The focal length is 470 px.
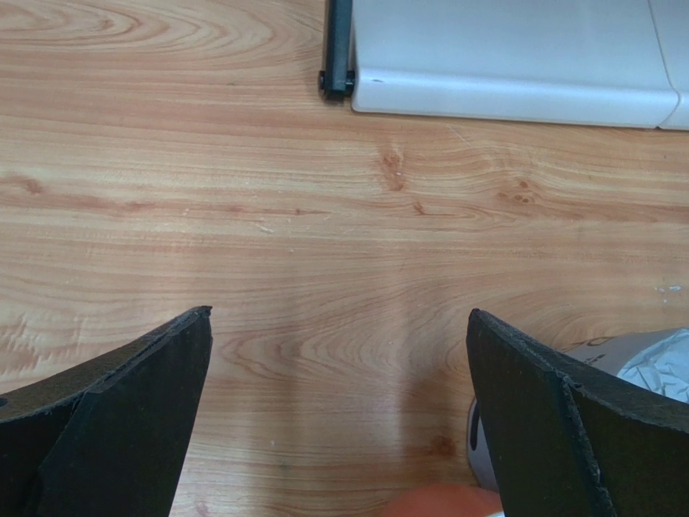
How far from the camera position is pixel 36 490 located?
61 millimetres

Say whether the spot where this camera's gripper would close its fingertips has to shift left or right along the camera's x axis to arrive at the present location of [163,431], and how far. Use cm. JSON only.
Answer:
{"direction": "left", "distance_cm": 4.0}

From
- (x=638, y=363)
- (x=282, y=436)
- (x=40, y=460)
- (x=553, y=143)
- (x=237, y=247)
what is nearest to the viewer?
(x=40, y=460)

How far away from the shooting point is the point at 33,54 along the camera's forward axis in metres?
0.28

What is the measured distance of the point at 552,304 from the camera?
297mm

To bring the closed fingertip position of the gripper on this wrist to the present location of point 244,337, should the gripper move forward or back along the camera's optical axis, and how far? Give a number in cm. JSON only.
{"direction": "forward", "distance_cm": 10.8}

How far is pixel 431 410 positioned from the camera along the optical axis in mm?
265

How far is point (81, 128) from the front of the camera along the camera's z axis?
0.889 feet

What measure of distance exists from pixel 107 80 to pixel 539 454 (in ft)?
0.99

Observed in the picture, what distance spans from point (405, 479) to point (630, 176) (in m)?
0.26

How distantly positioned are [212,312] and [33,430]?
0.657 ft

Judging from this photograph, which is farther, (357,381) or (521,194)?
(521,194)

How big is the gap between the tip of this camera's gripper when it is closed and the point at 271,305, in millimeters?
122

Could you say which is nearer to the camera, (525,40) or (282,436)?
(282,436)

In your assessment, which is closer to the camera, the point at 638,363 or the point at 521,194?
the point at 638,363

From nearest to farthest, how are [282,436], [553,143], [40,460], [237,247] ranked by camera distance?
[40,460]
[282,436]
[237,247]
[553,143]

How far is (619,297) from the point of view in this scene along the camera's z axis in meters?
0.31

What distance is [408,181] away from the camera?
0.987ft

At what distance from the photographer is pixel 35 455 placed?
0.197 ft

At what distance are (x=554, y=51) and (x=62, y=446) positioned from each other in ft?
1.16

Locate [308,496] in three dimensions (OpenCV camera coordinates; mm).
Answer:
(-19, 125, 242)

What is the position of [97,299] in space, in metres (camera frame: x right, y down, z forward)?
(-0.133, 0.022, 0.248)

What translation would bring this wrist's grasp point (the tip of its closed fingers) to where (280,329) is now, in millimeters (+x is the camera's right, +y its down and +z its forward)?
(-34, 19, 112)

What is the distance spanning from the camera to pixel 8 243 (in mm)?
247

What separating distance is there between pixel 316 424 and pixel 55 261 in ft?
0.55

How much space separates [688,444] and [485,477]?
0.699ft

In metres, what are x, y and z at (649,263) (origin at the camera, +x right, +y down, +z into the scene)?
(0.209, 0.003, 0.318)
